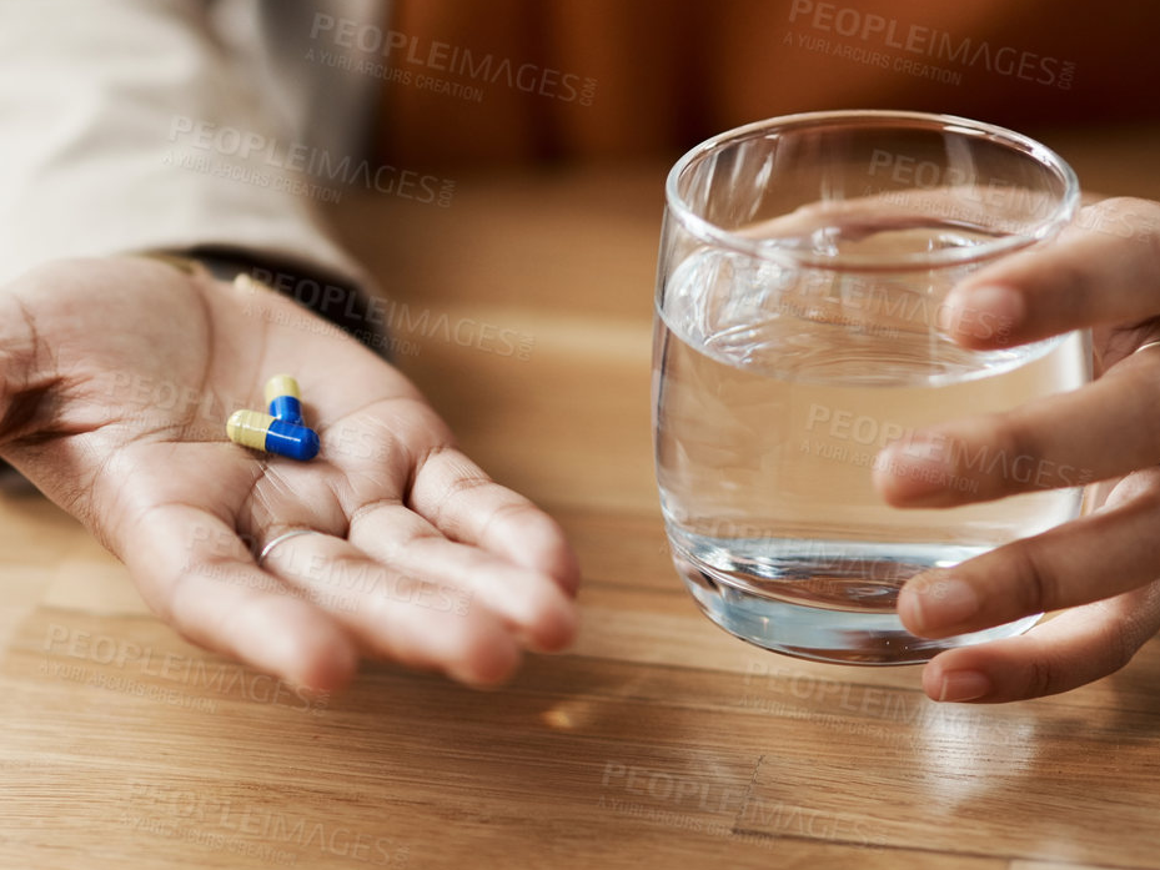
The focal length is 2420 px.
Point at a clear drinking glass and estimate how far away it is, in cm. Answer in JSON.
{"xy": [838, 363], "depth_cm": 41.7}
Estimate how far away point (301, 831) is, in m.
0.42
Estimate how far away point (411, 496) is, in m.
0.46
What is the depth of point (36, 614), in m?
0.48
